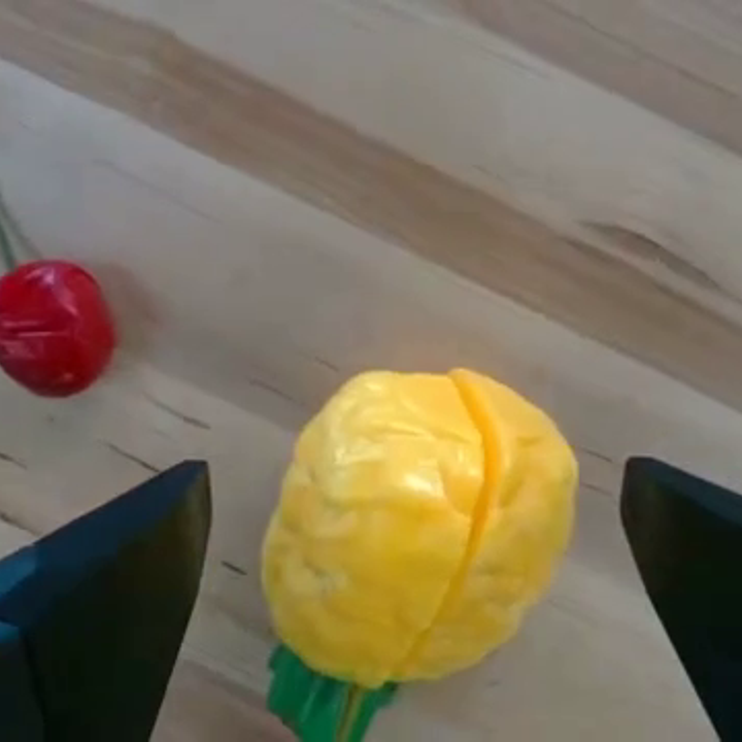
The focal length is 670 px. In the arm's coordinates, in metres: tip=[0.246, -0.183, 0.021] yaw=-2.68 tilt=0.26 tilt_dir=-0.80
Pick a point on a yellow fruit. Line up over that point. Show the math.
Yellow fruit: at (423, 524)
Going straight down, the gripper lands at: (423, 488)
Offset right in the image ≈ -0.001 m
Offset up in the image ≈ 0.000 m
Image right, in the arm's axes = (cos(yaw), sin(yaw)) = (cos(-2.68), sin(-2.68)) = (-0.895, -0.445)
Image up, in the arm's axes = (-sin(yaw), cos(yaw)) = (0.445, -0.895)
Move = offset right * image right + offset up * image up = -0.001 * (-0.895, -0.445) + 0.000 * (0.445, -0.895) = (0.001, 0.000) m
Target = tip + move = (0.246, -0.183) + (0.001, 0.000) = (0.247, -0.183) m
Distance to move = sqrt(0.001^2 + 0.000^2) = 0.001 m
Lined up before moving (within 0.02 m)? 0.001 < 0.02, so yes
